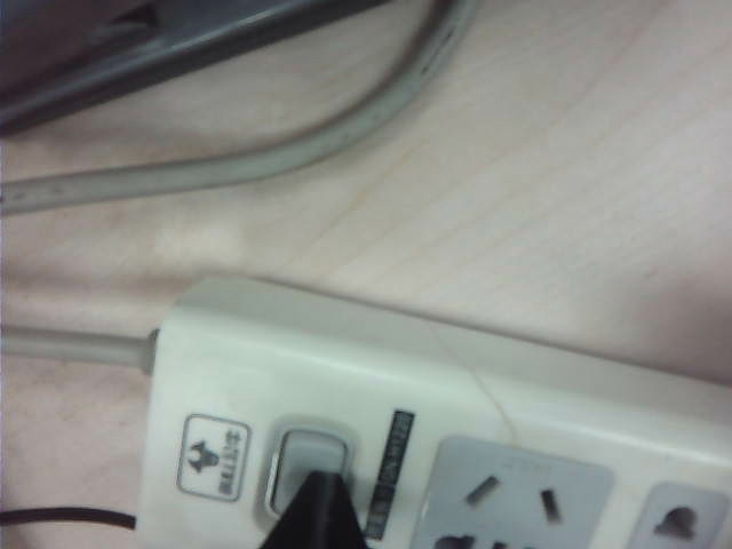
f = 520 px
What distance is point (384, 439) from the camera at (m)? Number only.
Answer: 0.093
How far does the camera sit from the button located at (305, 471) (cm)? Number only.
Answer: 9.4
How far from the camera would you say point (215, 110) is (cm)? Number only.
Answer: 11.1
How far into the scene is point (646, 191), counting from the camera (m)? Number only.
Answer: 0.114
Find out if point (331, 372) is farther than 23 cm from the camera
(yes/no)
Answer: no
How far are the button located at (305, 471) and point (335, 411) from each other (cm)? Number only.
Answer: 1.3
